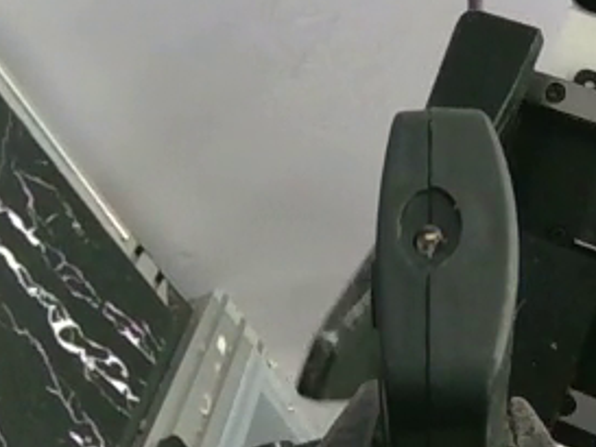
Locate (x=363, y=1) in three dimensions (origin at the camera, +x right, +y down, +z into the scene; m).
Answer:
(0.052, -0.166, 0.720)

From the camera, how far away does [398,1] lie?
715 mm

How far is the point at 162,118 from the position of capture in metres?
0.797

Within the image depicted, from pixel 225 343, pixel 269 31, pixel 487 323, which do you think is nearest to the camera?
pixel 487 323

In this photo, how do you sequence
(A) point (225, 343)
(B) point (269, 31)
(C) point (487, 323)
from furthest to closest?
(A) point (225, 343)
(B) point (269, 31)
(C) point (487, 323)

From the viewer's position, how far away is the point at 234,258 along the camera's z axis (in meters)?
0.857

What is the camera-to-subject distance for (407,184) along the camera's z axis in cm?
9.1

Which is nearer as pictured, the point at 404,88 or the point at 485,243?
the point at 485,243

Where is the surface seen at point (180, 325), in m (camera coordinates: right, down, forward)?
(-0.095, 0.087, 0.814)

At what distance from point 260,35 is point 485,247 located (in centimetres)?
67.8

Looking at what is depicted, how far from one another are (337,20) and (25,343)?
32.2 cm

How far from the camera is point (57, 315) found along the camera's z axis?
67.4cm

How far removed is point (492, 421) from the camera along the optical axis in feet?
0.296

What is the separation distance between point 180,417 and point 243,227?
0.593ft

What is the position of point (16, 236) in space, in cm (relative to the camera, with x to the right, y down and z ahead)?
(-18.3, 1.0, 67.1)

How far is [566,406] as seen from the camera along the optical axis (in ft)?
0.779

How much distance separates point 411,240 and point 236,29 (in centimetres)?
67.8

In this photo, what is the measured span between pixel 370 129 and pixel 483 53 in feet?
1.749

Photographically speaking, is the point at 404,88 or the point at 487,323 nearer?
the point at 487,323

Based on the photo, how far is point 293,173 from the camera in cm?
80.4

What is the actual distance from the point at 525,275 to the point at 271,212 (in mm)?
589

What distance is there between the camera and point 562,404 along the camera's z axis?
23.6 centimetres
